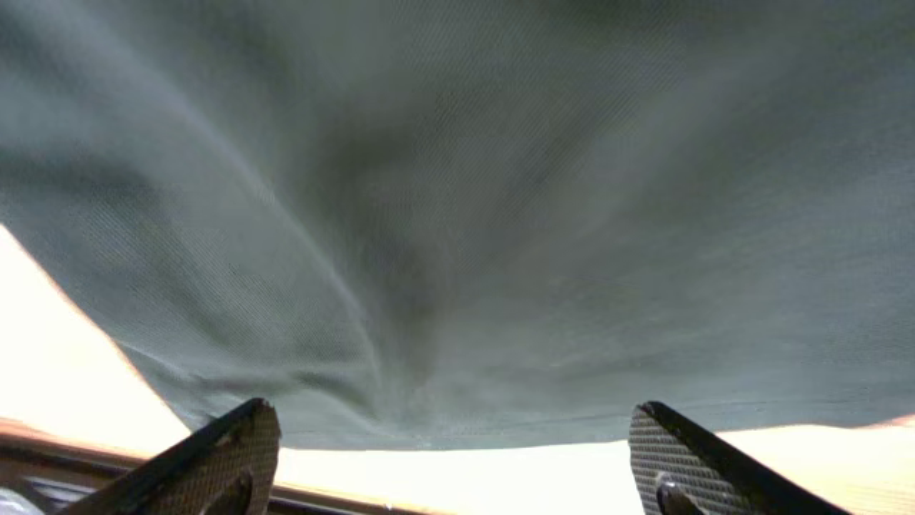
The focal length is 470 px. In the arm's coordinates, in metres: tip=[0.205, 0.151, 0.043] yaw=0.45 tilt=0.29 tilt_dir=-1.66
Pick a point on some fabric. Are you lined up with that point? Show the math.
Fabric: at (459, 222)
Going straight down, the gripper lands at: (480, 269)
Offset right in the picture ≈ -0.006 m
Offset up in the picture ≈ 0.015 m
Picture right, in the arm's axes = (cos(yaw), sin(yaw)) = (cos(0.45), sin(0.45)) = (0.900, 0.435)
Picture up, in the arm's axes = (-sin(yaw), cos(yaw)) = (-0.435, 0.900)
Move = offset right · picture right + offset up · picture up = -0.006 · (0.900, 0.435) + 0.015 · (-0.435, 0.900) = (-0.012, 0.011) m
Target = tip + move = (0.205, 0.151) + (-0.012, 0.011) = (0.193, 0.162) m
Distance to move = √((-0.012)² + 0.011²) = 0.016 m
Lined up (within 0.02 m)? 0.016 < 0.02, so yes
